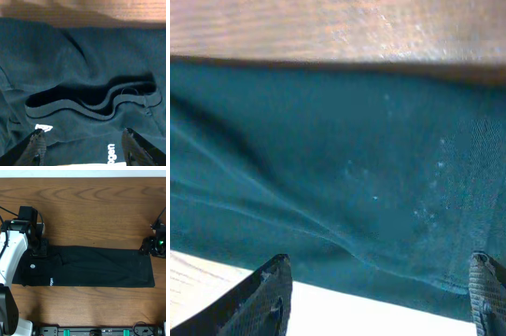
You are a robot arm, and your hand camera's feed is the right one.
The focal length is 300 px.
Q1. Are the gripper and the T-shirt at (315, 159) aligned to within 1.9 centimeters? (yes/no)
A1. no

Q2. gripper pushed 30 centimeters where it points... still short of the T-shirt at (315, 159)? (yes/no)
A2. no

